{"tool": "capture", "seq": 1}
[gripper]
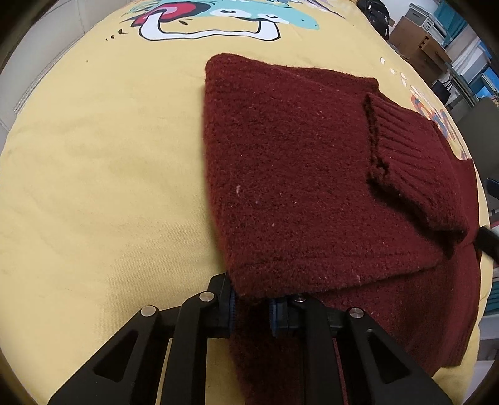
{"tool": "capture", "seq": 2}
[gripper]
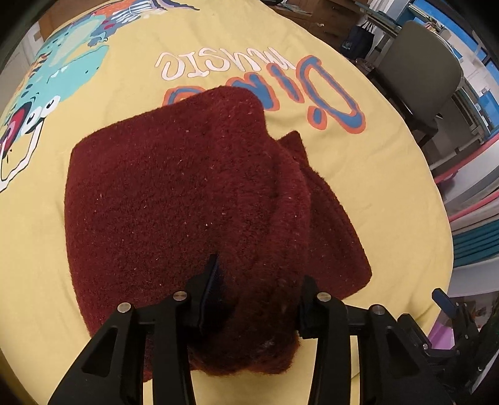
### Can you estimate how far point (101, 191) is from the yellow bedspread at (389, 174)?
380 mm

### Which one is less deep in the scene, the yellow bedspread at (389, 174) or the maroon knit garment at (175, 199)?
The maroon knit garment

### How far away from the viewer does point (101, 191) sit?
115 mm

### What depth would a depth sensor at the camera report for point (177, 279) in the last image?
111 mm

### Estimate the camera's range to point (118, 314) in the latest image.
56 mm

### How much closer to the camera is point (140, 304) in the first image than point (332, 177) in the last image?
135 mm

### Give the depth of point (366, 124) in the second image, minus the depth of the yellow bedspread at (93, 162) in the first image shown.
170 mm

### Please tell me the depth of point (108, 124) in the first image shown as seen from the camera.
122 mm

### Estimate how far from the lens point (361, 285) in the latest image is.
152 mm

